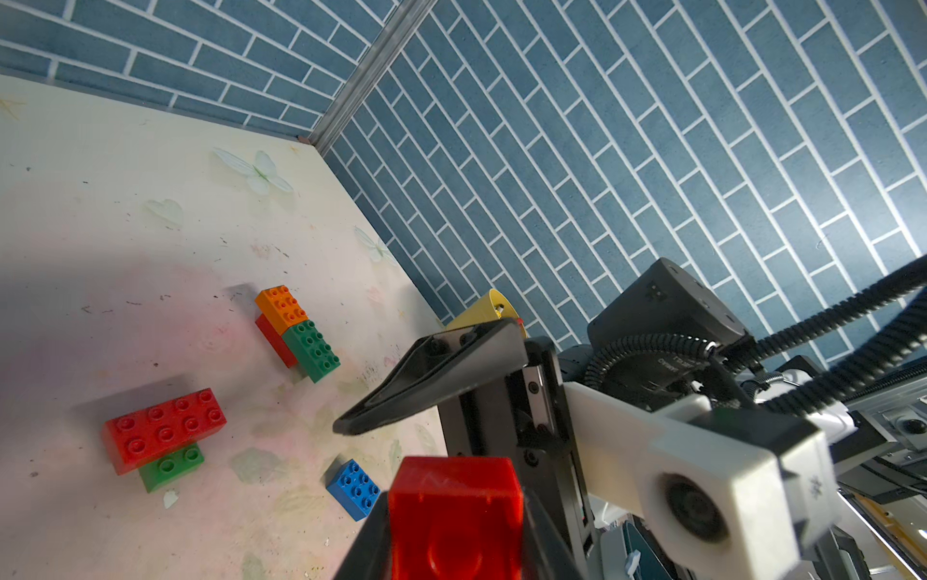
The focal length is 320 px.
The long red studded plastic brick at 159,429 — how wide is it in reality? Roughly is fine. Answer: 0.03 meters
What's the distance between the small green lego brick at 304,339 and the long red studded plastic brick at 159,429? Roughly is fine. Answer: 0.14 meters
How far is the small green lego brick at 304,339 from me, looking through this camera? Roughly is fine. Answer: 0.36 meters
